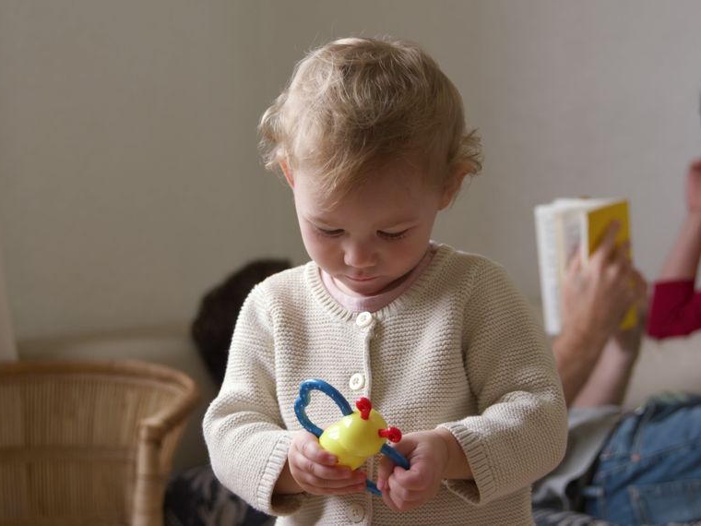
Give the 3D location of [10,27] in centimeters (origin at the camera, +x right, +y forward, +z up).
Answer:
(-73, 208, 51)

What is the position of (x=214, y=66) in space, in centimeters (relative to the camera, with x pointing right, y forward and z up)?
(-36, 256, 52)

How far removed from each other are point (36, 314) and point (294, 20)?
1.08m

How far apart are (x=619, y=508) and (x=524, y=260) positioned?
1018 millimetres

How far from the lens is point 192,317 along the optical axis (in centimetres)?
250

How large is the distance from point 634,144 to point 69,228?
134 cm

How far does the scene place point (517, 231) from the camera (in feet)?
8.17

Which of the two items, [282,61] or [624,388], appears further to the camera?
[282,61]

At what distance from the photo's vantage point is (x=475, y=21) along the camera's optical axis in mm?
2458

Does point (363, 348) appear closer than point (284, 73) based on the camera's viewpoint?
Yes

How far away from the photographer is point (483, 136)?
2.52 metres

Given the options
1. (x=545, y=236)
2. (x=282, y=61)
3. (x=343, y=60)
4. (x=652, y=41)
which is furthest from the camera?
(x=282, y=61)

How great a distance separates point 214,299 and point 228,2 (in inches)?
37.8

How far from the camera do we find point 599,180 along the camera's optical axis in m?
2.36

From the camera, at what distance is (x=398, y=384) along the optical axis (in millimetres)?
922

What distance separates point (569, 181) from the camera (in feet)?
7.87

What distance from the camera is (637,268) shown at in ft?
7.79

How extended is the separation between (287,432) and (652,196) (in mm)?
1635

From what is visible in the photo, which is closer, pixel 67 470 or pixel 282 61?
pixel 67 470

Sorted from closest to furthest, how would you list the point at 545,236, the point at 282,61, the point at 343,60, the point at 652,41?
the point at 343,60
the point at 545,236
the point at 652,41
the point at 282,61

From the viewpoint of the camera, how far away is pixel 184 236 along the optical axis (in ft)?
8.17

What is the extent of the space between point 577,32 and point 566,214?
2.85 ft

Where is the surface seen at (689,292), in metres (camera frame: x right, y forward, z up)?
(0.74, 2.12, -0.06)
